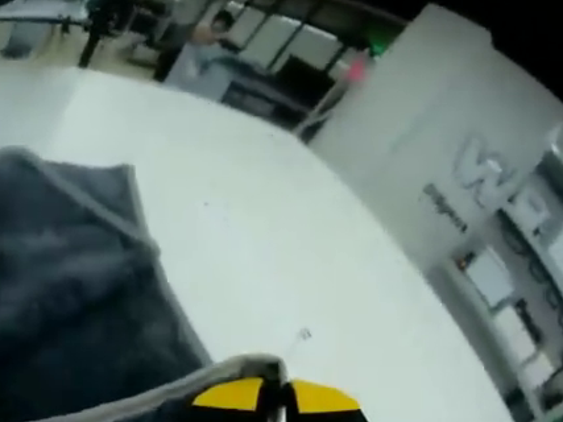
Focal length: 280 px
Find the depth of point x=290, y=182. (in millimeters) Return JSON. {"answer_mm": 612}
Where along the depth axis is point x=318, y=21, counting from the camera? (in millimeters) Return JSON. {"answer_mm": 3596}
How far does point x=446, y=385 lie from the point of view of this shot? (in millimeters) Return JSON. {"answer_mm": 362}
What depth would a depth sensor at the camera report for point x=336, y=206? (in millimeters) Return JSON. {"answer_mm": 678}
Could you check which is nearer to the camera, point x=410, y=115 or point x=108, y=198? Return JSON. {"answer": "point x=108, y=198"}
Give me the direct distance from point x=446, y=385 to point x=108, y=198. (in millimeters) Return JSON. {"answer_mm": 576}
